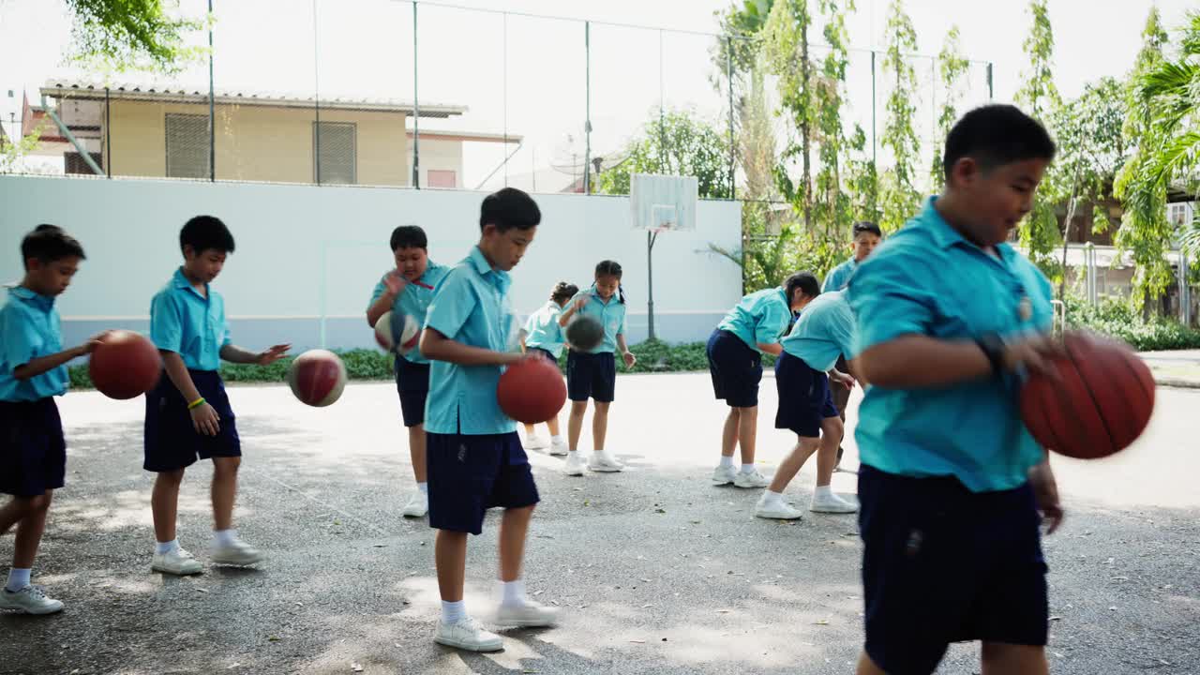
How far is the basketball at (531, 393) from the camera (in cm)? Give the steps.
Edge pixels: (496, 389), (566, 389)
Real size ≈ 28.3 cm
Size in pixels = 566 − 496 = 70 px
Focal length ≈ 1000 px
Depth = focal length × real size ÷ size in pixels = 1000 × 28.3 ÷ 70 = 404.3 cm
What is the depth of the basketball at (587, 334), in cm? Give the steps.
Edge pixels: (565, 334), (604, 334)
Real size ≈ 21.7 cm
Size in pixels = 604 − 565 = 39 px
Depth = focal length × real size ÷ size in pixels = 1000 × 21.7 ÷ 39 = 556.4 cm
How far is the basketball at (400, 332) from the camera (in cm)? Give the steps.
Edge pixels: (373, 329), (421, 329)
Real size ≈ 29.3 cm
Size in pixels = 421 − 373 = 48 px
Depth = focal length × real size ÷ size in pixels = 1000 × 29.3 ÷ 48 = 610.4 cm
